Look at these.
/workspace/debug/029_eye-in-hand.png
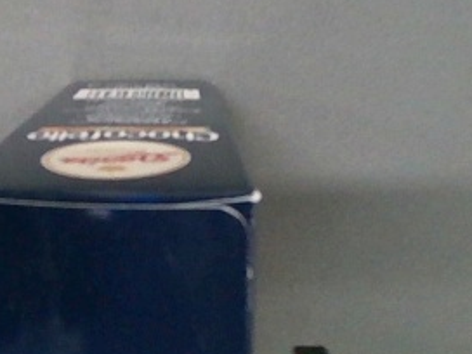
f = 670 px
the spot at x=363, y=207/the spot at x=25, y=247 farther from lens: The spot at x=363, y=207
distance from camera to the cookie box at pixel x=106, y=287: 3.7 in
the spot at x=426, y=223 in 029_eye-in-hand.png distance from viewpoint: 7.6 in
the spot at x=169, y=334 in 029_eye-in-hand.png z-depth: 3.8 in
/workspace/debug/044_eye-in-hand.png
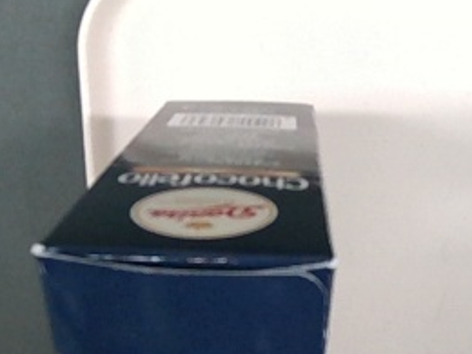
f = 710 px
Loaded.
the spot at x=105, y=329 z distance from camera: 3.5 in
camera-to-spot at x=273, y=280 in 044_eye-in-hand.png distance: 3.4 in
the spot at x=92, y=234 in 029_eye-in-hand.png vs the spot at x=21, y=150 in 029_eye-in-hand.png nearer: The spot at x=92, y=234 in 029_eye-in-hand.png
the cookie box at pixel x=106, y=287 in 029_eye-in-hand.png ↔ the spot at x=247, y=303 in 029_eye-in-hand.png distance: 0.8 in
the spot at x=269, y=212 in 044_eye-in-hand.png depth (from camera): 3.9 in
